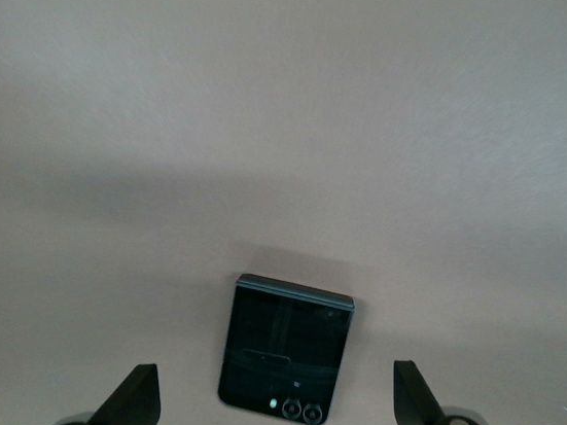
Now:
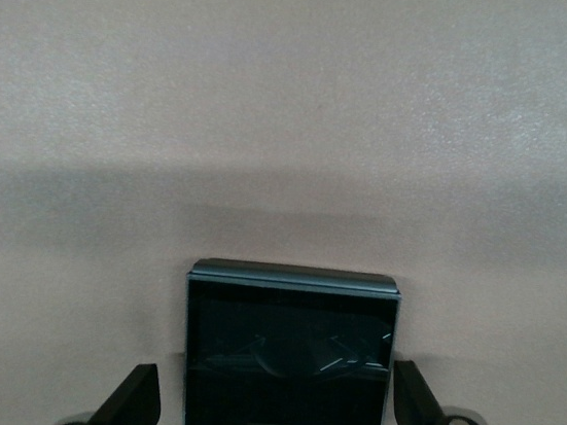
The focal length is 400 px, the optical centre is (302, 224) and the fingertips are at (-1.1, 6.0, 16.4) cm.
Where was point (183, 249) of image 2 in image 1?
[231, 266]
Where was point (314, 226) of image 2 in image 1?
[309, 262]
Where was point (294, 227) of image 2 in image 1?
[298, 261]
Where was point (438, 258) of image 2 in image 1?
[380, 289]
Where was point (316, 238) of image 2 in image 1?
[309, 269]
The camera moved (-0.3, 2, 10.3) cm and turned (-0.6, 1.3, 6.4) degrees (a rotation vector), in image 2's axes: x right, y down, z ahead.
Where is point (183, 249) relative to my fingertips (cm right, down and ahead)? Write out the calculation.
Match in image 1: (231, 266)
Lens distortion: small
Without the rotation = (231, 266) rotated by (0.6, -1.3, -6.4) degrees = (227, 270)
Disparity in x = 227 - 183 = 44 px
Pixels from centre = 227 - 302 = -75 px
Depth = (focal length * move right - pixels from centre * move ahead) / disparity = (400 * (-0.3) - (-75) * 10.3) / 44 = (-120 - (-772.5)) / 44 = 652.5 / 44 = 14.8 cm
Right of the camera = (x - centre x) * depth / focal length = (183 - 302) * 14.8 / 400 = -4.4 cm
Down from the camera = (y - centre y) * depth / focal length = (249 - 224) * 14.8 / 400 = 0.9 cm
Offset = (right, down, depth) - fingertips = (-4.4, 0.9, 14.8) - (-1.1, 6.0, 16.4) = (-3.3, -5.1, -1.6) cm
Would the fingertips close on that exact spot? no
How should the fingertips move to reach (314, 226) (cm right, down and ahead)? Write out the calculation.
Match in image 1: (309, 262)
Lens distortion: small
Without the rotation = (309, 262) rotated by (0.6, -1.3, -6.4) degrees = (304, 257)
Disparity in y = 257 - 226 = 31 px
Pixels from centre = 257 - 224 = 33 px
Depth = (focal length * move down - pixels from centre * move ahead) / disparity = (400 * 2 - 33 * 10.3) / 31 = (800 - 339.9) / 31 = 460.1 / 31 = 14.8 cm
Right of the camera = (x - centre x) * depth / focal length = (314 - 302) * 14.8 / 400 = 0.4 cm
Down from the camera = (y - centre y) * depth / focal length = (226 - 224) * 14.8 / 400 = 0.1 cm
Offset = (right, down, depth) - fingertips = (0.4, 0.1, 14.8) - (-1.1, 6.0, 16.4) = (1.5, -5.9, -1.6) cm
Would the fingertips close on that exact spot? no
